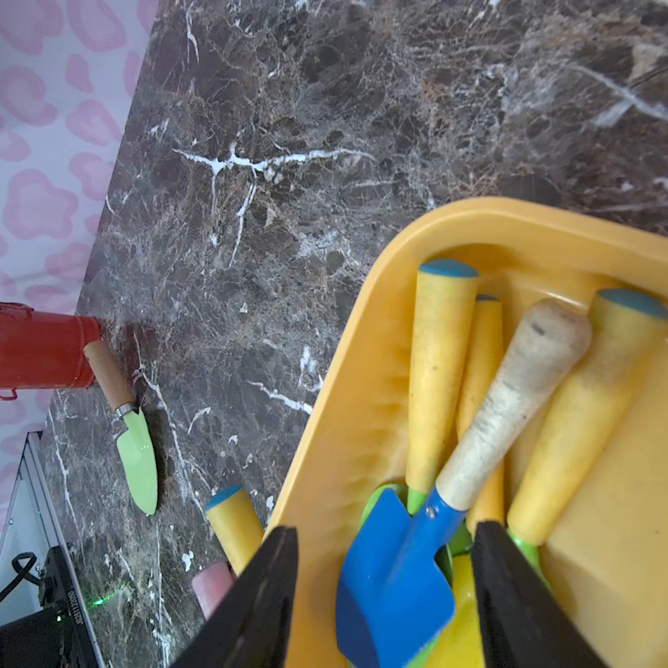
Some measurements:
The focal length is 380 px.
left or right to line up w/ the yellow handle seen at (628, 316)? Right
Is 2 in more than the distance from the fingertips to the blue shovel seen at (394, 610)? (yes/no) No
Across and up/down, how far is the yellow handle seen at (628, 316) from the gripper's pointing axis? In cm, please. Right by 8.3 cm and up by 3.7 cm
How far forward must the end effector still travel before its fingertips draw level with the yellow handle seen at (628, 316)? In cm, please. About 5.2 cm
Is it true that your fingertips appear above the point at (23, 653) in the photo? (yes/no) Yes
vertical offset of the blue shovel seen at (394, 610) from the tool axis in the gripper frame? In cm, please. Down by 10.8 cm
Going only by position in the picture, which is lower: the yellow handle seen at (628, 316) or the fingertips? The fingertips
